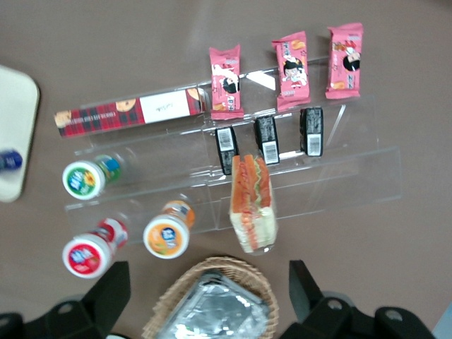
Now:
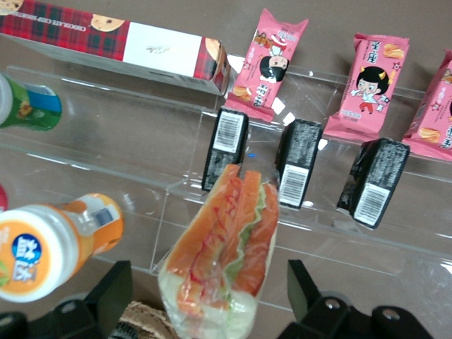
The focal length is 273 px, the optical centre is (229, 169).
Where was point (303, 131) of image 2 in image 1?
[264, 122]
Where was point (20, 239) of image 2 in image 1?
[163, 231]
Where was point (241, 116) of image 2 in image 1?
[229, 128]
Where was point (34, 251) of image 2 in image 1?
[171, 233]
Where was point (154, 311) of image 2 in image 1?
[222, 258]
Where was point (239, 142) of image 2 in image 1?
[233, 141]
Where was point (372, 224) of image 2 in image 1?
[319, 154]
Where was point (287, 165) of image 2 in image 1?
[263, 143]
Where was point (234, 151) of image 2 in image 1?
[232, 148]
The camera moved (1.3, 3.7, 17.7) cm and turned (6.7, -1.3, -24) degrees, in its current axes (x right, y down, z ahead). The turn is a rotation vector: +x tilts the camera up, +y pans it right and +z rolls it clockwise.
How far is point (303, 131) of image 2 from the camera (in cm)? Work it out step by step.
Match in image 1: (264, 122)
Lens distortion: small
Corrected for the turn = (264, 122) rotated by (-6.7, 1.3, 24) degrees = (279, 173)
Disparity in y = 173 - 131 = 42 px
Pixels from centre = 173 - 169 = 4 px
Depth = (focal length · move down - pixels from centre · move ahead) / disparity = (273 · 3.7 - 4 · 17.7) / 42 = (1010.1 - 70.8) / 42 = 939.3 / 42 = 22.4 cm
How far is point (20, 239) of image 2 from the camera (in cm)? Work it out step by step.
Match in image 1: (163, 231)
Lens distortion: small
Corrected for the turn = (163, 231) rotated by (-6.7, 1.3, 24) degrees = (141, 232)
Disparity in x = 141 - 20 = 121 px
Pixels from centre = 141 - 229 = -88 px
Depth = (focal length · move right - pixels from centre · move ahead) / disparity = (273 · 1.3 - (-88) · 17.7) / 121 = (354.9 - (-1557.6)) / 121 = 1912.5 / 121 = 15.8 cm
